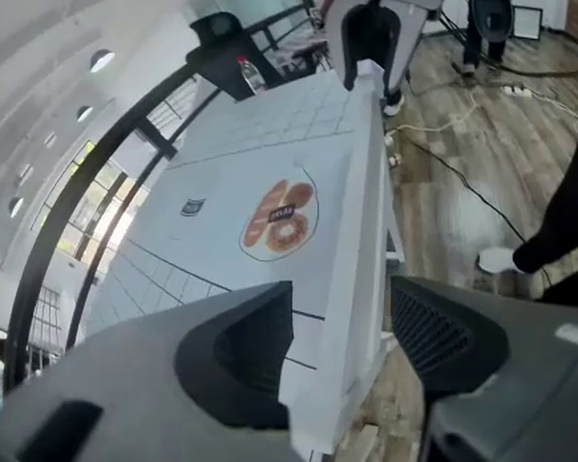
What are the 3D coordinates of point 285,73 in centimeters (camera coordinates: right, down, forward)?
(-7.4, -102.7, 108.6)

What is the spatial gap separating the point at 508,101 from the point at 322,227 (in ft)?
6.05

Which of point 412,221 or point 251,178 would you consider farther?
point 412,221

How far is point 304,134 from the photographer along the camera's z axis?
0.39 m

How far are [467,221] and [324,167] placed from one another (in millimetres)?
896

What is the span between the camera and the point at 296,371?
201mm

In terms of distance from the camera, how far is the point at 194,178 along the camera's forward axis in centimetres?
55.3

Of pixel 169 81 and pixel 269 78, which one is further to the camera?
pixel 269 78

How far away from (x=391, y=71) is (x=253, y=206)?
293 millimetres

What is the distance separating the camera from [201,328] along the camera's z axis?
0.06 metres

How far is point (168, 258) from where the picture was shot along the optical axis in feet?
1.40

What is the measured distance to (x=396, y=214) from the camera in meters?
0.96

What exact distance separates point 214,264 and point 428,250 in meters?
0.89

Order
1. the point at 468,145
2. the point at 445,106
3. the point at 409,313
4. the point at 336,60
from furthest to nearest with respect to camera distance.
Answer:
1. the point at 445,106
2. the point at 468,145
3. the point at 336,60
4. the point at 409,313

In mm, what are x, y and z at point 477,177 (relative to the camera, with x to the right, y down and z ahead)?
(1006, -247, 755)

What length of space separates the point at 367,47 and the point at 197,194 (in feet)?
1.56

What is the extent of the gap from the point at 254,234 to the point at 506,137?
4.984 feet

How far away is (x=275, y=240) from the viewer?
29.4 centimetres

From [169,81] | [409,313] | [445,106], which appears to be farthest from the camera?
[445,106]

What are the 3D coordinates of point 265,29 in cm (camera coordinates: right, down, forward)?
(-30.8, -166.6, 120.6)

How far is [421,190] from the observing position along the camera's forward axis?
927 millimetres

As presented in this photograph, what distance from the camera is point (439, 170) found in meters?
0.91
